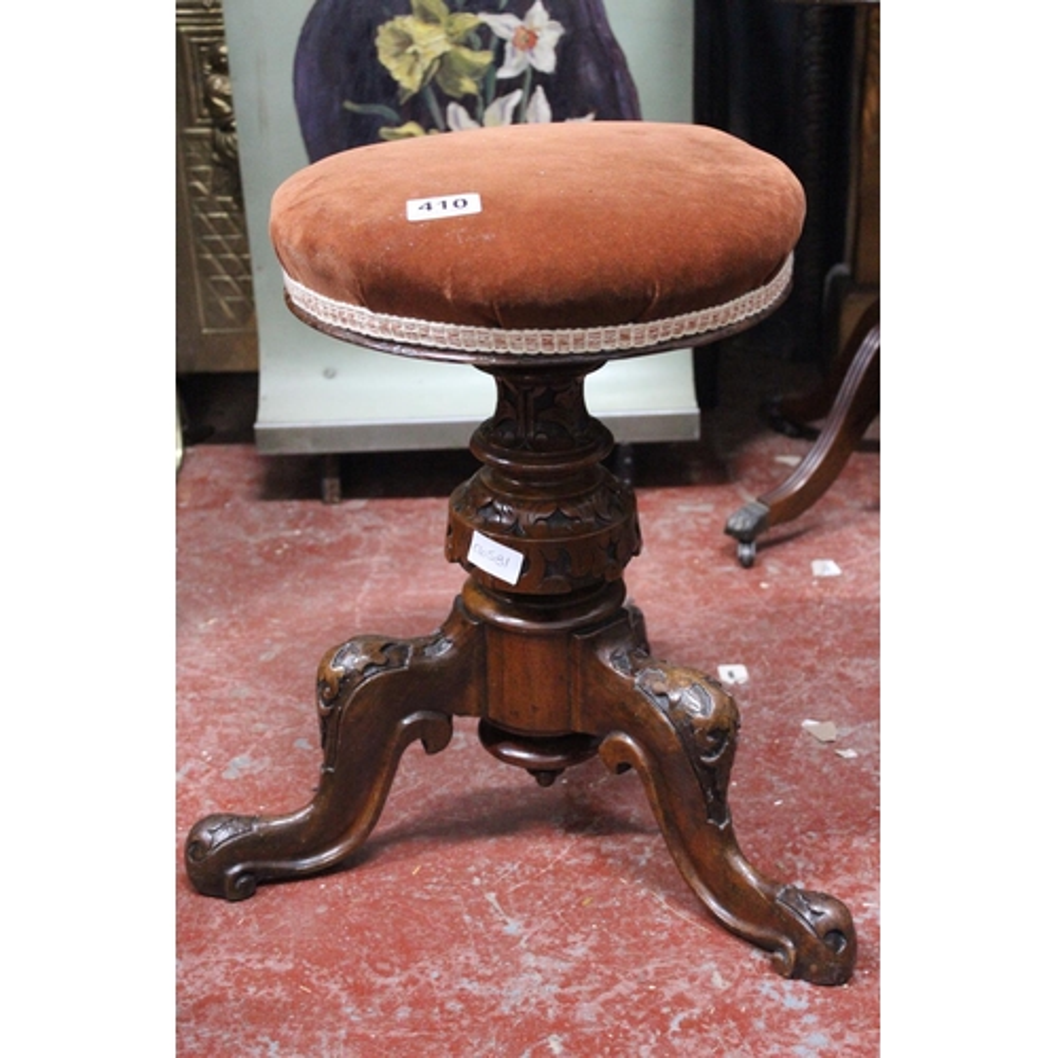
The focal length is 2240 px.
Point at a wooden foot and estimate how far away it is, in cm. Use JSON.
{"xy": [699, 809], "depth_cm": 153.0}
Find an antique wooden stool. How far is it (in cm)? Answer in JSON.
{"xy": [542, 485], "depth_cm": 152.5}
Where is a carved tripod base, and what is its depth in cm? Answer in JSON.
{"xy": [536, 695], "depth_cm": 158.0}
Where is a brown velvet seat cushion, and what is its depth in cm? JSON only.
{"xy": [542, 240], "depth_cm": 135.8}
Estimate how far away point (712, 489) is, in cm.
225.0
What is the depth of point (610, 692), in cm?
155.5
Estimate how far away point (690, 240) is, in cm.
138.1
